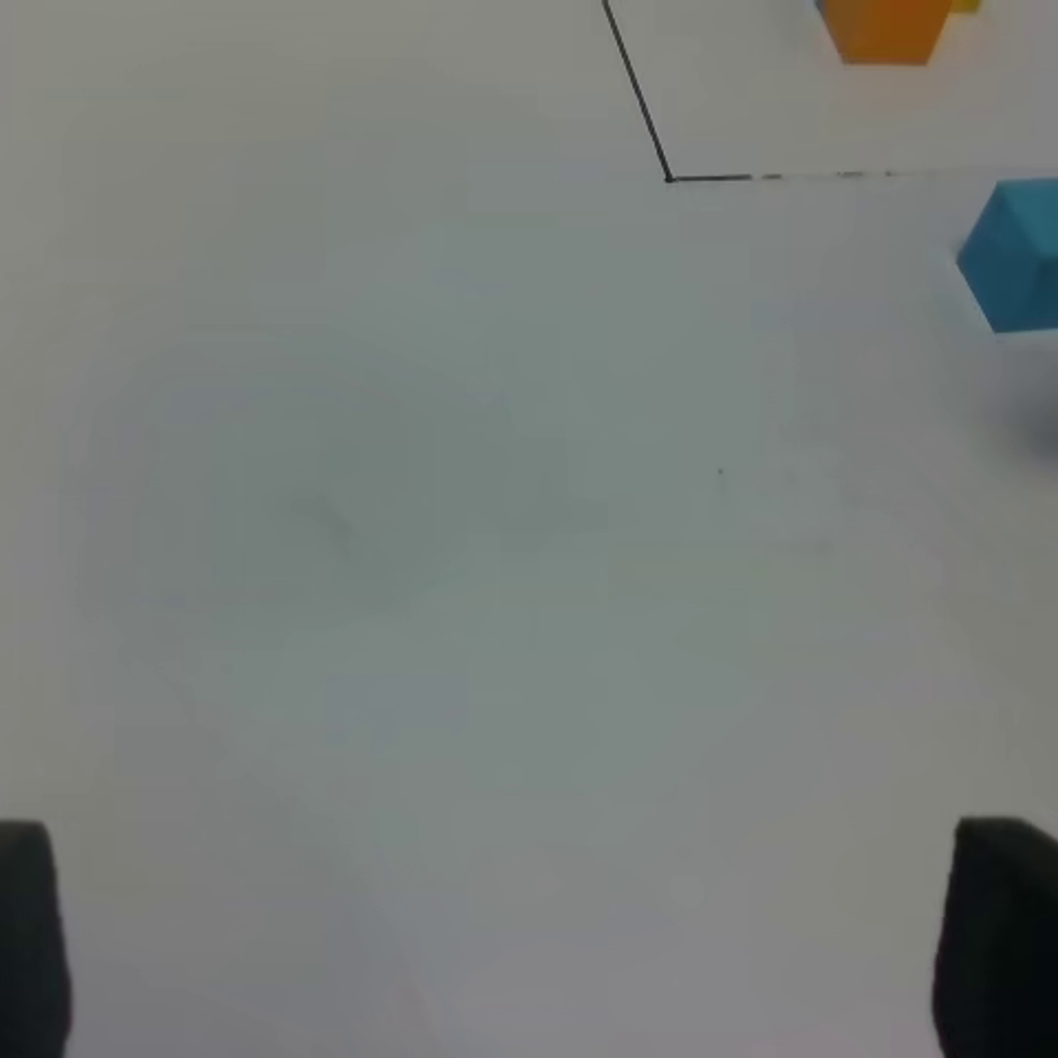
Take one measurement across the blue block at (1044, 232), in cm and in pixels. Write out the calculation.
True size ~ 5.4 cm
Endpoints: (1041, 179), (1052, 328)
Size in the image = sqrt((1052 - 1041)**2 + (328 - 179)**2) = 149 px
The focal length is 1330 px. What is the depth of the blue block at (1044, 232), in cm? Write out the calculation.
Depth = focal length * true size / size in the image = 1330 * 5.4 / 149 = 48.2 cm
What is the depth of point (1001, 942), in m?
0.11
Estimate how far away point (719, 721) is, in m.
0.39
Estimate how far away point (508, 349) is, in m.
0.47
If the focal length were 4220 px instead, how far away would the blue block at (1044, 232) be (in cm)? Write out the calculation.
Depth = focal length * true size / size in the image = 4220 * 5.4 / 149 = 152.9 cm
